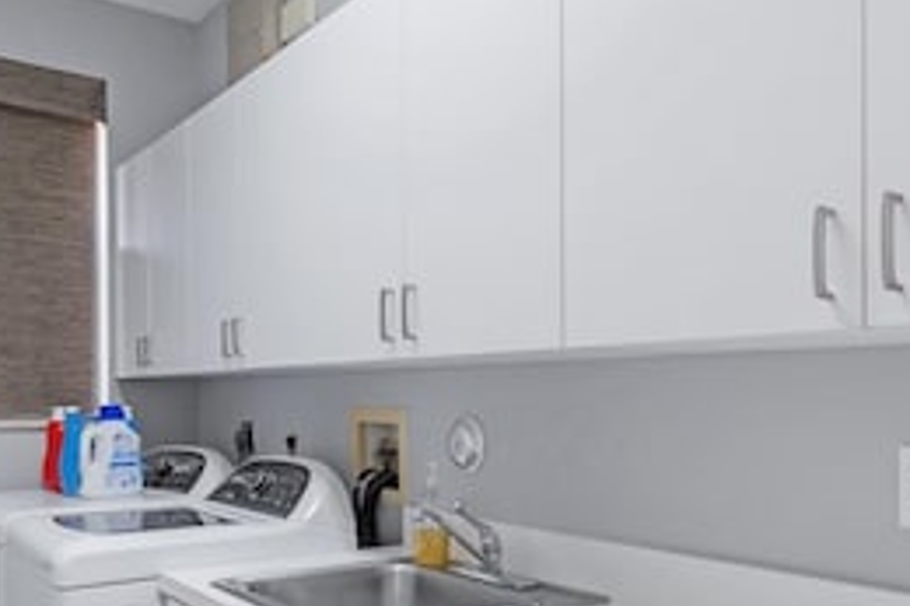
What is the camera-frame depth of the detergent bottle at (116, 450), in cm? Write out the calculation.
Edge pixels: (112, 401), (112, 497)
True size parallel to the image plane ≈ 28.9 cm
Size in the image = 497 - 401 = 96 px
Focal length ≈ 940 px
Distance = focal length * true size / size in the image = 940 * 28.9 / 96 = 283.0 cm
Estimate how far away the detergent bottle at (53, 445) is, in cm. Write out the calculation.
Edge pixels: (57, 407), (51, 493)
True size parallel to the image plane ≈ 26.9 cm
Size in the image = sqrt((57 - 51)^2 + (493 - 407)^2) = 86 px
Distance = focal length * true size / size in the image = 940 * 26.9 / 86 = 294.0 cm
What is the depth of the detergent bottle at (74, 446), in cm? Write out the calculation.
Edge pixels: (75, 407), (64, 495)
True size parallel to the image plane ≈ 26.6 cm
Size in the image = sqrt((75 - 64)^2 + (495 - 407)^2) = 89 px
Distance = focal length * true size / size in the image = 940 * 26.6 / 89 = 280.9 cm
